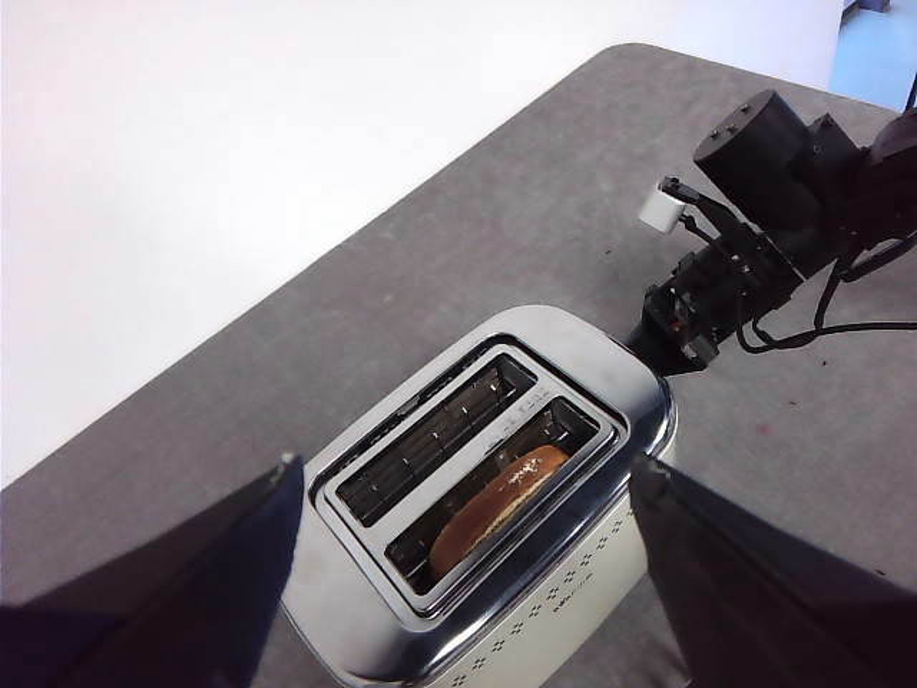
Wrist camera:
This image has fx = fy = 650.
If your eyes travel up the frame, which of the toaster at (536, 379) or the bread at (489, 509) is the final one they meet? The toaster.
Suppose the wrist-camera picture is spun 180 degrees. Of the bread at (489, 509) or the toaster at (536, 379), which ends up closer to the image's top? The bread.
